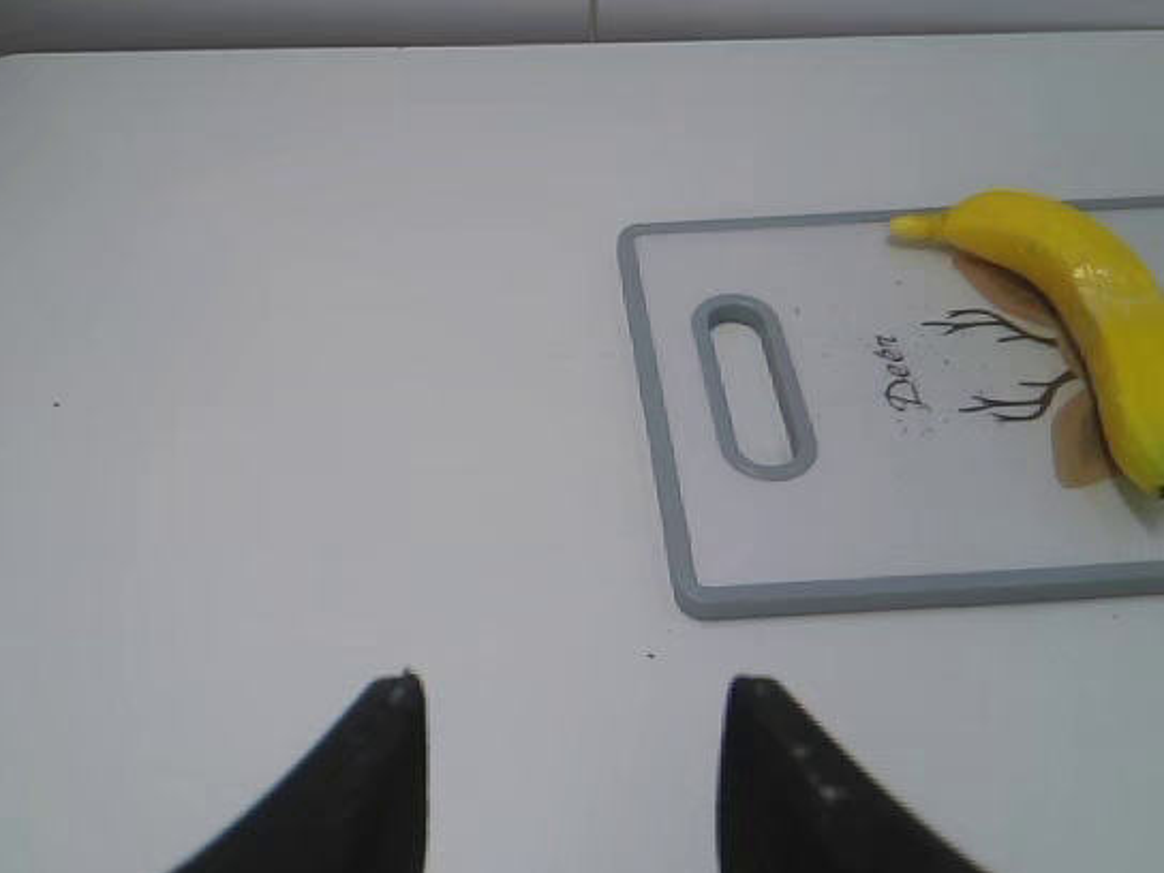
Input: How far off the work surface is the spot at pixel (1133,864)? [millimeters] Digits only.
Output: 0
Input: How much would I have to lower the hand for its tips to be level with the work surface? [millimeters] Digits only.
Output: 222
